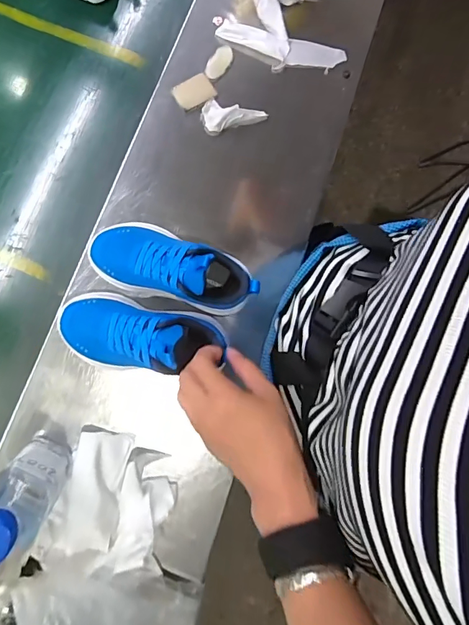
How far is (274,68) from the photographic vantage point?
545mm

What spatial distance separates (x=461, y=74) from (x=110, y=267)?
142.5 cm

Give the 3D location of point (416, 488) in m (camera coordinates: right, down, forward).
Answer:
(0.078, 0.072, 0.237)

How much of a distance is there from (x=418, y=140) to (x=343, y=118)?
883mm

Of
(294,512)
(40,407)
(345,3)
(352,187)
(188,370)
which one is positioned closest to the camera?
(294,512)

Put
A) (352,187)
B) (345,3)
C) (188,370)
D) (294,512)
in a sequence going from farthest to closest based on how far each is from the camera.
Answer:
(352,187) → (345,3) → (188,370) → (294,512)

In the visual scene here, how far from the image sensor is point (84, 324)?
1.536ft

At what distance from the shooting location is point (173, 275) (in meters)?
0.442

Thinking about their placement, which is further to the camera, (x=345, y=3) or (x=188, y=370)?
(x=345, y=3)

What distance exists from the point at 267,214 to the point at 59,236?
0.285 metres

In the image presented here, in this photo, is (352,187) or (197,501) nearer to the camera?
(197,501)

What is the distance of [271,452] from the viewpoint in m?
0.362

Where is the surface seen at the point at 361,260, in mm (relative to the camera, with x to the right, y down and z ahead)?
(112, -57, 409)

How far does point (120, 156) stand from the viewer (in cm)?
52.6

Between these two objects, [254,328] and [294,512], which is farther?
[254,328]

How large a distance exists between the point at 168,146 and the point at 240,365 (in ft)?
0.977

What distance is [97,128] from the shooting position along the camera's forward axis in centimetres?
51.4

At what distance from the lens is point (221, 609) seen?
1.253 metres

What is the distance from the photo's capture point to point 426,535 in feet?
0.742

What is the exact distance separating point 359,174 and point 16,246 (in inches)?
42.40

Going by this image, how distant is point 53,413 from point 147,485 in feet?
0.437

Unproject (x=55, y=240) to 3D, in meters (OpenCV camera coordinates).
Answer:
(-0.245, -0.100, 0.525)

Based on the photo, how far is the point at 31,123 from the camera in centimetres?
51.0
